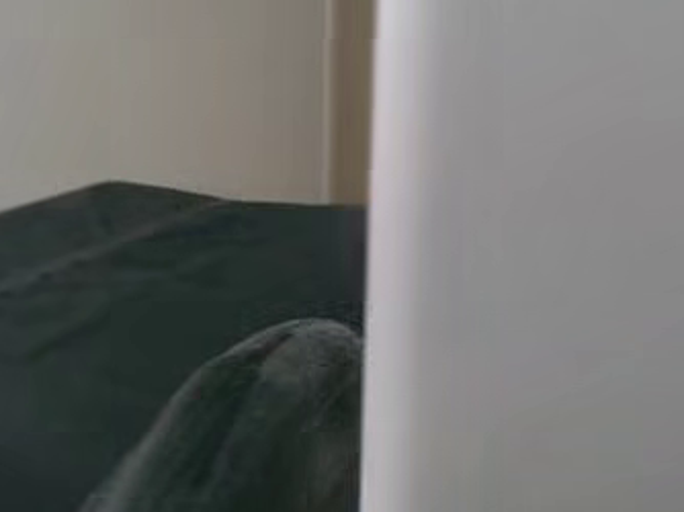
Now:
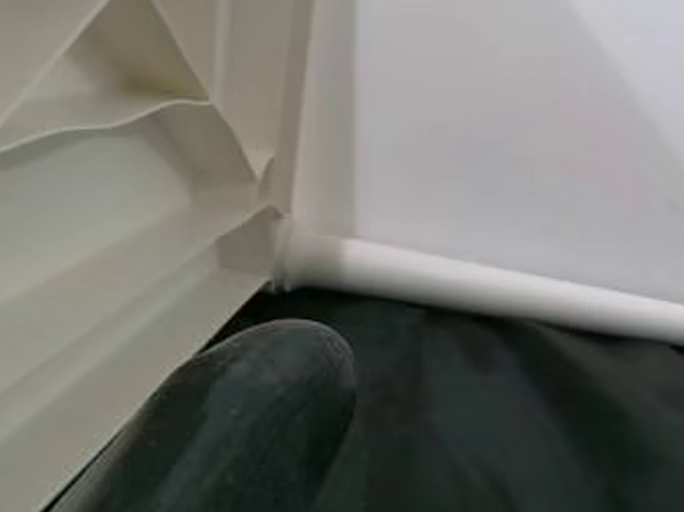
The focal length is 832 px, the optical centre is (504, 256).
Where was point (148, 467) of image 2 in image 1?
on the gripper
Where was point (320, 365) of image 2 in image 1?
on the gripper
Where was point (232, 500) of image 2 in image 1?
on the gripper
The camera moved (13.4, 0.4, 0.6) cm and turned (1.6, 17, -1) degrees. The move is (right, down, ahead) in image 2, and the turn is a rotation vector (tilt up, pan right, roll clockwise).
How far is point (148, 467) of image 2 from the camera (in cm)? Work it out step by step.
Same point in image 1: it moves with the camera, so can't triangulate
Depth by eye ≈ 6.5 cm
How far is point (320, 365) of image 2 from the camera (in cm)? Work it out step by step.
Same point in image 1: it moves with the camera, so can't triangulate
Depth by eye ≈ 9.1 cm
